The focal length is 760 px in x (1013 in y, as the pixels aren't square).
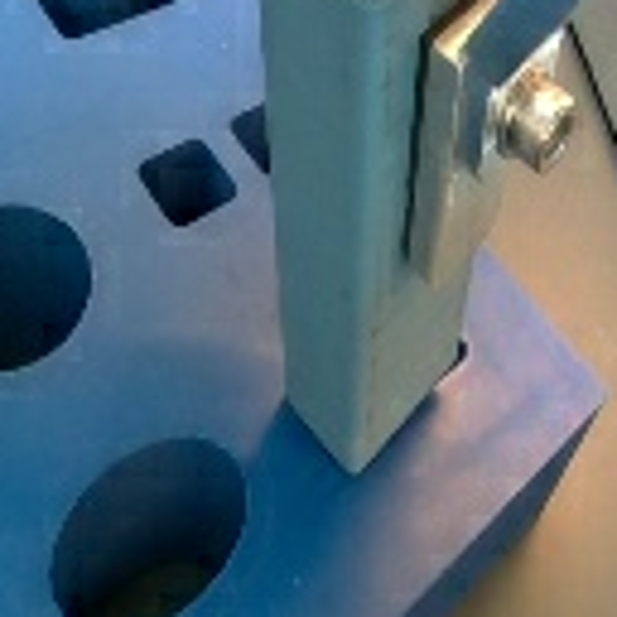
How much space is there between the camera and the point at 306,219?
0.456ft

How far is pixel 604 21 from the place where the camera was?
1.248 feet

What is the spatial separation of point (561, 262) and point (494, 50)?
0.214 meters

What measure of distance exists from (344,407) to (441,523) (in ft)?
0.115

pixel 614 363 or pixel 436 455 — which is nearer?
pixel 436 455

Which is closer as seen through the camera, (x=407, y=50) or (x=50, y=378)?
(x=407, y=50)

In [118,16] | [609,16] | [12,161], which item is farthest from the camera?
[609,16]

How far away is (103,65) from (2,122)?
0.118 ft

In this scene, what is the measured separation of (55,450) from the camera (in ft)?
0.571

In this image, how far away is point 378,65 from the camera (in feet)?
0.354

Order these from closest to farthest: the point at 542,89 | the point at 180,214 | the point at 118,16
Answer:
the point at 542,89 < the point at 180,214 < the point at 118,16

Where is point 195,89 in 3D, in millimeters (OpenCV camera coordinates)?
(-36, -53, 245)

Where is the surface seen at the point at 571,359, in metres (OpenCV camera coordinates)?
(0.075, 0.011, 0.211)

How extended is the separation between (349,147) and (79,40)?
0.523 ft

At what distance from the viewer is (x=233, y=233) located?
216 mm

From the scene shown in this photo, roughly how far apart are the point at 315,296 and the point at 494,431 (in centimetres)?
6.9

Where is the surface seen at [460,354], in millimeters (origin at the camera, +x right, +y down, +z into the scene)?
(43, 10, 210)

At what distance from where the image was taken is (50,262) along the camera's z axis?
218 mm

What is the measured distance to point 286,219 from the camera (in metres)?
0.145

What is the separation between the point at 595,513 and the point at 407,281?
135 mm

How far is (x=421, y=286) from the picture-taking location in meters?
0.156

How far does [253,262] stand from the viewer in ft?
0.693

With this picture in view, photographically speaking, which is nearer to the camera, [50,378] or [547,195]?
[50,378]
